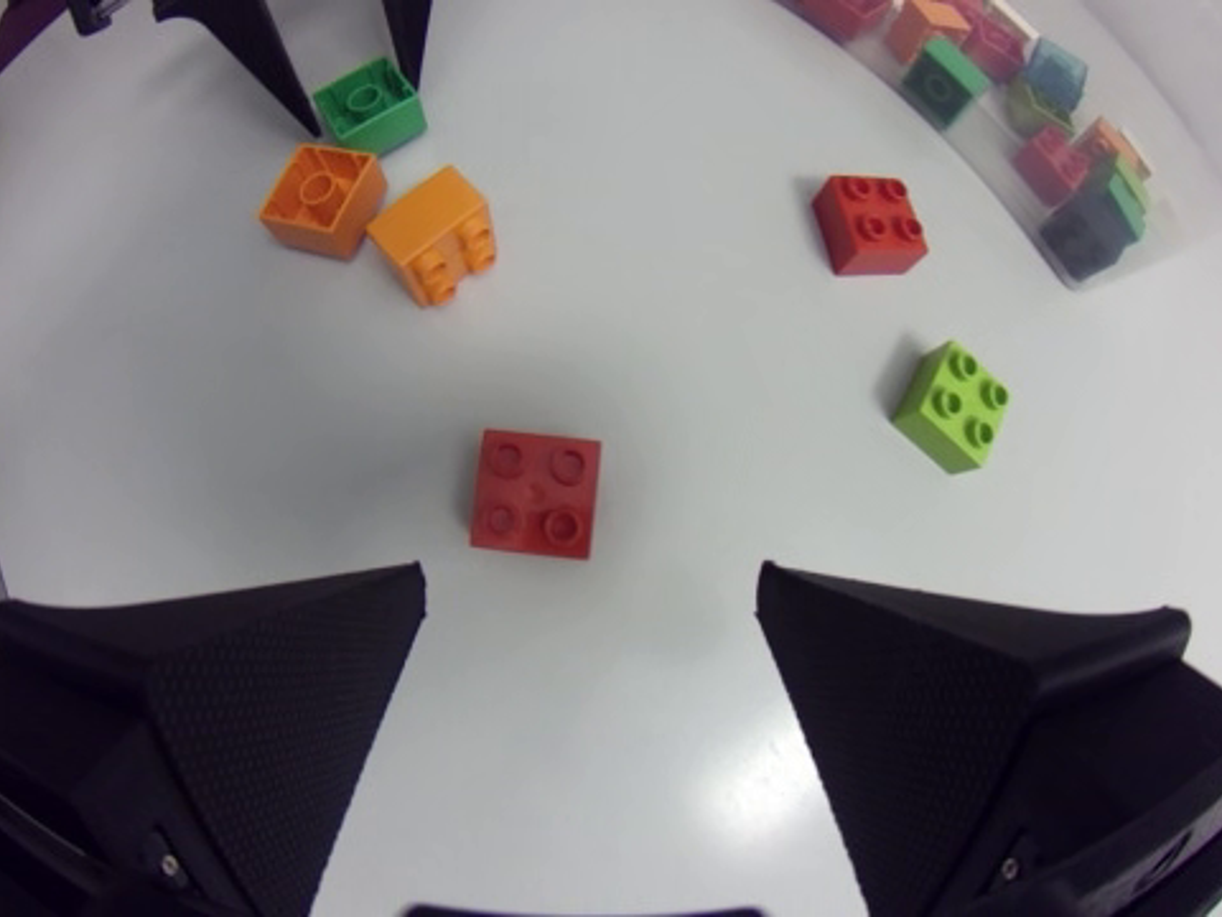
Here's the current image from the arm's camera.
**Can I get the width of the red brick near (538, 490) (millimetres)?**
32 mm

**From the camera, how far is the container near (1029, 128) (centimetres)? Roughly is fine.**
16 cm

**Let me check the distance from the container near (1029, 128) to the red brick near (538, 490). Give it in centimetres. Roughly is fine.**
24 cm

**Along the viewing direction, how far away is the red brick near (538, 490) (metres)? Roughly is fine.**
0.15 m

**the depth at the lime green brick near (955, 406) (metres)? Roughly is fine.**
0.16 m

